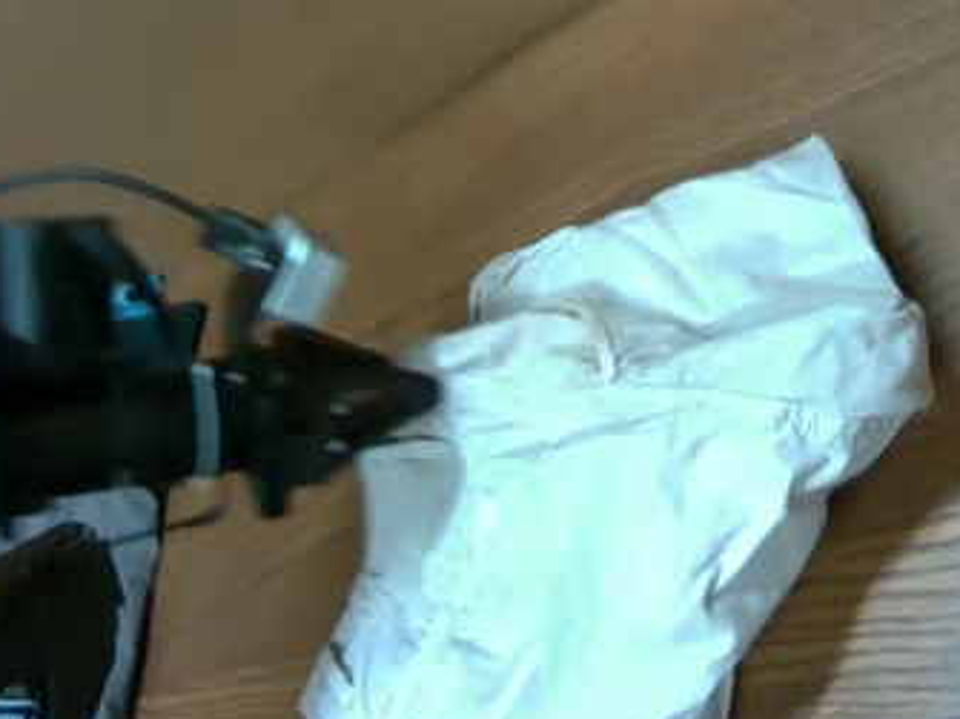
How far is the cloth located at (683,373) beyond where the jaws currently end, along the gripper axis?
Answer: 0.250 metres.
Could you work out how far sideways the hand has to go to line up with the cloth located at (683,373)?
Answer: Right: 0.052 metres.
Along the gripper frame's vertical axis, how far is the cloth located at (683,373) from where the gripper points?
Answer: Down: 0.136 metres.
